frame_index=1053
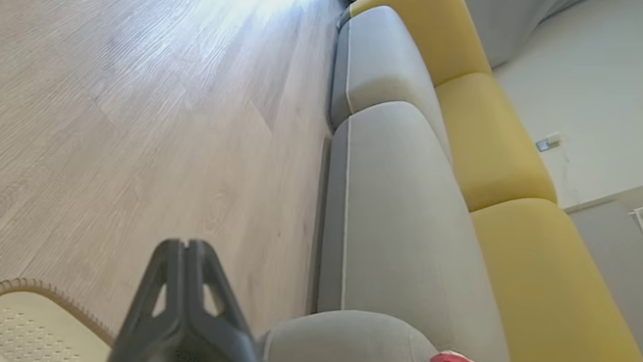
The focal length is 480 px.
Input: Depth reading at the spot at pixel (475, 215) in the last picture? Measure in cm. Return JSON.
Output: {"estimate_cm": 212}
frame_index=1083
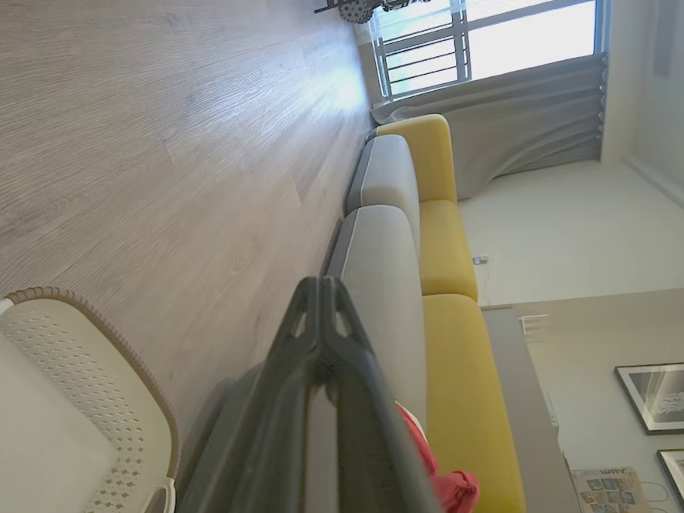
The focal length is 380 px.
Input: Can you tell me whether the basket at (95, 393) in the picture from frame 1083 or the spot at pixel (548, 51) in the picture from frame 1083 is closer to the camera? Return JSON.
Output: {"estimate": "basket at (95, 393) in the picture from frame 1083"}
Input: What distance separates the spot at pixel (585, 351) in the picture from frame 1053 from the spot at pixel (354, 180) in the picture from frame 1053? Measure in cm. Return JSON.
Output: {"estimate_cm": 78}
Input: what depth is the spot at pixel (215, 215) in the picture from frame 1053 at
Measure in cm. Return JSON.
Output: {"estimate_cm": 100}
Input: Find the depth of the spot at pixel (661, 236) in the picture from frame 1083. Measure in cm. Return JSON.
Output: {"estimate_cm": 265}
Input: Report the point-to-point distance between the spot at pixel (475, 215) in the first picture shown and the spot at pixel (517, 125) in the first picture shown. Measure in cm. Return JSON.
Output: {"estimate_cm": 67}
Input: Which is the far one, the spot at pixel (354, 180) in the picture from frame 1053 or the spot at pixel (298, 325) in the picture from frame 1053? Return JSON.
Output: {"estimate": "spot at pixel (354, 180) in the picture from frame 1053"}
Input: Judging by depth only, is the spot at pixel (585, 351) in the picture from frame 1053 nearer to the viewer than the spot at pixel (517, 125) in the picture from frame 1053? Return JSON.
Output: {"estimate": true}
